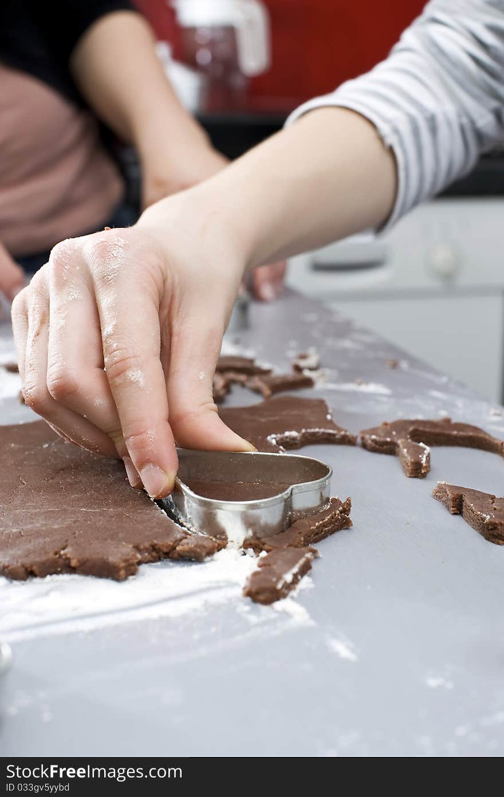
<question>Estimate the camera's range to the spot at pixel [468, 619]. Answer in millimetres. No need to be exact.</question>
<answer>around 392 mm</answer>
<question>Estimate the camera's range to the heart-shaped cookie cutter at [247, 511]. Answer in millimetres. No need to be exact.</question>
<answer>around 429 mm</answer>
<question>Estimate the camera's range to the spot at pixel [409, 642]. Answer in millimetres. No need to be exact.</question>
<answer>around 380 mm</answer>
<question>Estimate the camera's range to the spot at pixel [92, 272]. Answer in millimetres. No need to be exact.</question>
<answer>around 478 mm</answer>
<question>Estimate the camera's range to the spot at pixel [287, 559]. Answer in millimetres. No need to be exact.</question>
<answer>around 416 mm</answer>
